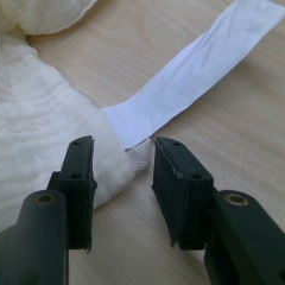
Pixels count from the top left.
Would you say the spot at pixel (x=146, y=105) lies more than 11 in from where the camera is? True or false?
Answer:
False.
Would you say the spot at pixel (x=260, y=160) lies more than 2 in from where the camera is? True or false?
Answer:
True.
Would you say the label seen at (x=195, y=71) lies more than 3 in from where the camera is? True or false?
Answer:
True.
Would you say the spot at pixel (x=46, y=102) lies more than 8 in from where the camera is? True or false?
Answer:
False.
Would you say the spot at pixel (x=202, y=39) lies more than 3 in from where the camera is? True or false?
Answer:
True.
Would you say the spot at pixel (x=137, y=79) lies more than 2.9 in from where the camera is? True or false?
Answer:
True.
